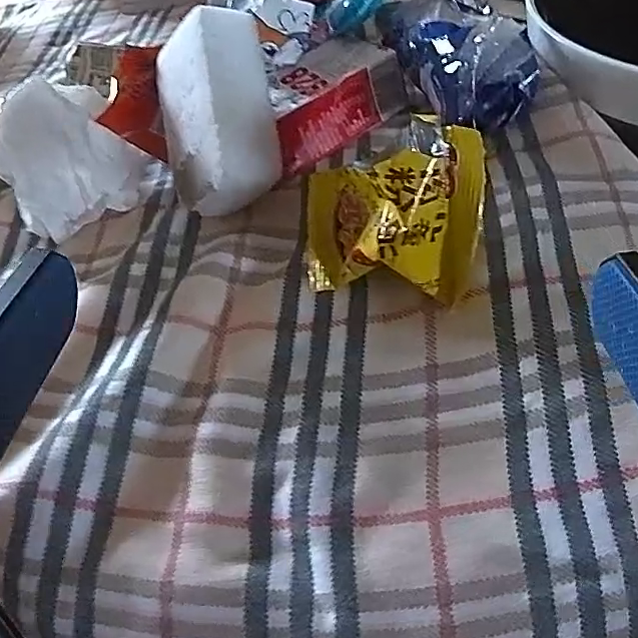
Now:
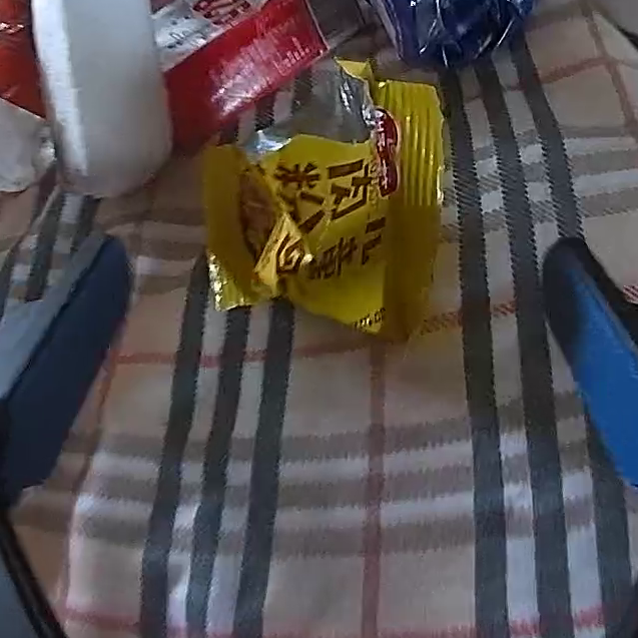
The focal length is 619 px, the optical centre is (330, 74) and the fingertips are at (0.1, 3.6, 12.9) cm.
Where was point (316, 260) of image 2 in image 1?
[408, 230]
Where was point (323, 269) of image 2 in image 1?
[410, 238]
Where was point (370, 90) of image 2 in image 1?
[441, 131]
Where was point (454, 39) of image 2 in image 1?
[481, 113]
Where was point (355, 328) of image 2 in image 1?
[419, 290]
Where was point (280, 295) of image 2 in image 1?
[363, 275]
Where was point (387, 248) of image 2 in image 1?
[443, 238]
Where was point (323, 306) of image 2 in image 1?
[404, 270]
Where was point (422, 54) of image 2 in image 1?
[460, 121]
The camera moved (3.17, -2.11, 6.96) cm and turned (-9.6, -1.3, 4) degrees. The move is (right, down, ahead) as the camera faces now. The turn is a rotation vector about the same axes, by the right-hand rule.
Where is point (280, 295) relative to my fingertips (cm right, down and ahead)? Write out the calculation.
In image 1: (363, 275)
Lens distortion: small
Corrected for the turn = (363, 275) rotated by (9.6, 1.3, -4) degrees = (385, 162)
Shift in y = 162 − 295 = -133 px
Pixels from centre = 162 − 74 = 88 px
Depth = (focal length × move down − pixels from centre × move ahead) ÷ shift = (619 × (-2.11) − 88 × 6.96) ÷ (-133) = (-1306.09 − 612.48) ÷ (-133) = -1918.57 ÷ (-133) = 14.4 cm
Right of the camera ≈ -1.2 cm
Down from the camera ≈ 5.4 cm
From the fingertips = (right, down, depth) − fingertips = (-1.2, 5.4, 14.4) − (0.1, 3.6, 12.9) = (-1.3, 1.8, 1.5) cm
Between the fingers? no
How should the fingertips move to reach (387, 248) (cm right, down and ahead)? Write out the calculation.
In image 1: (443, 238)
Lens distortion: small
Corrected for the turn = (443, 238) rotated by (9.6, 1.3, -4) degrees = (462, 123)
Shift in y = 123 − 248 = -125 px
Pixels from centre = 123 − 74 = 49 px
Depth = (focal length × move down − pixels from centre × move ahead) ÷ shift = (619 × (-2.11) − 49 × 6.96) ÷ (-125) = (-1306.09 − 341.04) ÷ (-125) = -1647.13 ÷ (-125) = 13.2 cm
Right of the camera = (x − centre x) × depth ÷ focal length = (387 − 330) × 13.2 ÷ 619 = 1.2 cm
Down from the camera = (y − centre y) × depth ÷ focal length = (248 − 74) × 13.2 ÷ 619 = 3.7 cm
From the fingertips = (right, down, depth) − fingertips = (1.2, 3.7, 13.2) − (0.1, 3.6, 12.9) = (1.1, 0.1, 0.3) cm
Between the fingers? yes
